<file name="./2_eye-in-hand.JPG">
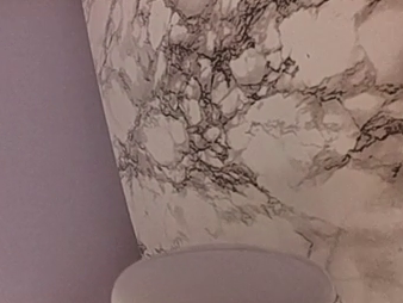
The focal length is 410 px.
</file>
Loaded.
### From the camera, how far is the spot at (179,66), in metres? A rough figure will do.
0.35 m

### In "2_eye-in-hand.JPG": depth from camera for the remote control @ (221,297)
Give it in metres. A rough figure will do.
0.07 m

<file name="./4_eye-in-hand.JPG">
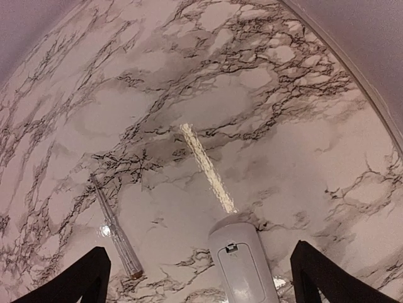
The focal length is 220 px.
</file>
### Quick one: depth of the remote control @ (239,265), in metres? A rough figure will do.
0.16 m

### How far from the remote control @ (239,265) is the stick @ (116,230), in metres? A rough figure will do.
0.14 m

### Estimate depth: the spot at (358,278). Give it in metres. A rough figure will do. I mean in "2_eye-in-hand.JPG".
0.21 m

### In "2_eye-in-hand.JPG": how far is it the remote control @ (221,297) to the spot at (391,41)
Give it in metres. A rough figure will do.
0.14 m

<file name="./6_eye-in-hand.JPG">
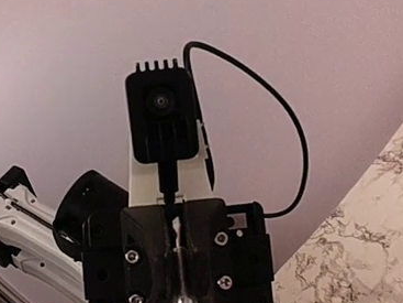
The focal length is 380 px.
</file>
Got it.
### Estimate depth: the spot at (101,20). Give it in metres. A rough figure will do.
0.62 m

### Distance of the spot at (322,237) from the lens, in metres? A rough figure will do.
0.56 m

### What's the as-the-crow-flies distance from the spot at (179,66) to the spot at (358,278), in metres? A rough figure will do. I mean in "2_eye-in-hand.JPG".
0.23 m

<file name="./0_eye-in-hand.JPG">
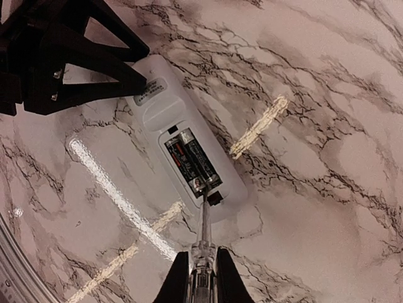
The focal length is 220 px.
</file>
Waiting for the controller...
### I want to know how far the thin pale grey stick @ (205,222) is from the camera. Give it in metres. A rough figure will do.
0.12 m

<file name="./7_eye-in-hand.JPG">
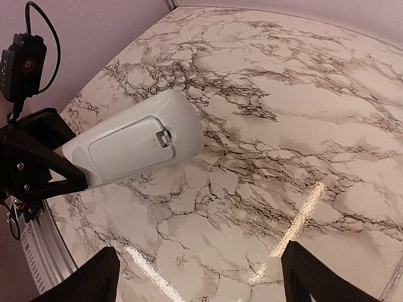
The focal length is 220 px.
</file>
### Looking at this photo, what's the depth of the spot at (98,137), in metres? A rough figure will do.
0.13 m

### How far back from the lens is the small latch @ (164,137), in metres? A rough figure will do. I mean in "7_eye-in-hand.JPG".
0.12 m

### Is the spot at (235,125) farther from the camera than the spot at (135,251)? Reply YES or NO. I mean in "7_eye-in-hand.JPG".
YES

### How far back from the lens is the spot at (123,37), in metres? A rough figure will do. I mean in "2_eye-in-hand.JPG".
0.46 m

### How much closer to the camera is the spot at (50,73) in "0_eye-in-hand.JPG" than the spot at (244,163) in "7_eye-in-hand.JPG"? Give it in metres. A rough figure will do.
0.19 m

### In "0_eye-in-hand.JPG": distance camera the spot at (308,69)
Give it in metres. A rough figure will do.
0.16 m

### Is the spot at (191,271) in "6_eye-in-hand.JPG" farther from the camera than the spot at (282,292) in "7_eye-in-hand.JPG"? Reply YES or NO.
NO

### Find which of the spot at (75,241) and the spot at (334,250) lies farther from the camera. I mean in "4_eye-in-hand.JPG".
the spot at (75,241)

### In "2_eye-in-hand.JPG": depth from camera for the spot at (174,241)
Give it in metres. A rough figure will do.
0.45 m

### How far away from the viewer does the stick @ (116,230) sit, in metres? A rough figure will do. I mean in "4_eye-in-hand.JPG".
0.22 m

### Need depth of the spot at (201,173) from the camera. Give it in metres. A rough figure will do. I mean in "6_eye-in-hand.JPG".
0.21 m

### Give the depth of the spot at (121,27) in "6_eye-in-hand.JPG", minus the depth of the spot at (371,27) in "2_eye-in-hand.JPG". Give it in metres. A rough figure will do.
0.46 m

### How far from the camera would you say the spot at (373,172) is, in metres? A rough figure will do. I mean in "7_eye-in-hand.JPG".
0.22 m

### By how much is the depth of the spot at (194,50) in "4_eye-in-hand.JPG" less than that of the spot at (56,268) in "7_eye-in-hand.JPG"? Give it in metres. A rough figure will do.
0.06 m

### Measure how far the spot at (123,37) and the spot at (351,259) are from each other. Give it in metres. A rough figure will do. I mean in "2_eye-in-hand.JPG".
0.36 m

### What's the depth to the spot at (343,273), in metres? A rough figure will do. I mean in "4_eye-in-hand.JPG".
0.06 m

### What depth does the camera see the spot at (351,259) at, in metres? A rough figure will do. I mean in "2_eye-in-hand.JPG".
0.21 m

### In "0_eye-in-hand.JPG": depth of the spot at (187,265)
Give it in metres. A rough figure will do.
0.08 m

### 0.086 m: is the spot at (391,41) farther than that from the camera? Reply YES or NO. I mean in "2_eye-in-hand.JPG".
YES

